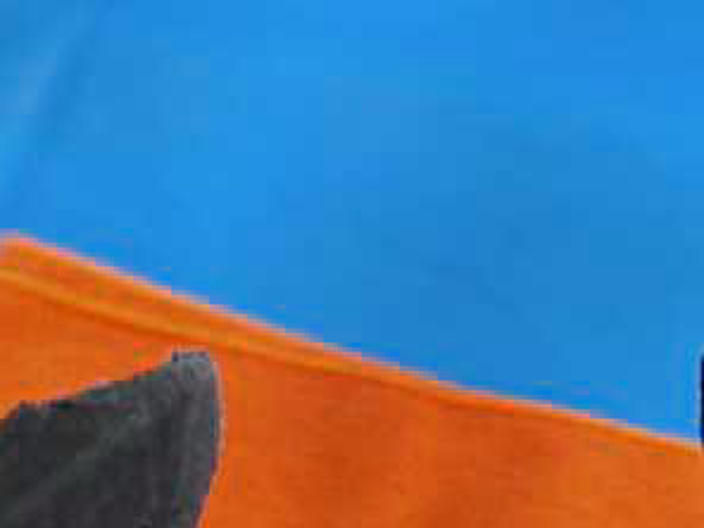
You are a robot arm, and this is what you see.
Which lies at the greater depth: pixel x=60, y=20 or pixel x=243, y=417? Pixel x=60, y=20.
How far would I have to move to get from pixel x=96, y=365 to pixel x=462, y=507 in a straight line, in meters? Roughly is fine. About 0.11 m.
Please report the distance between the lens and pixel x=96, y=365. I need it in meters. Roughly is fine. About 0.44 m.
